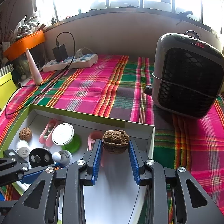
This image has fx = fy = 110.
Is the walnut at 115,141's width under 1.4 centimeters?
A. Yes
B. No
B. No
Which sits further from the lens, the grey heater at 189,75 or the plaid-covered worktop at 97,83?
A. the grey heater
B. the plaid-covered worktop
B. the plaid-covered worktop
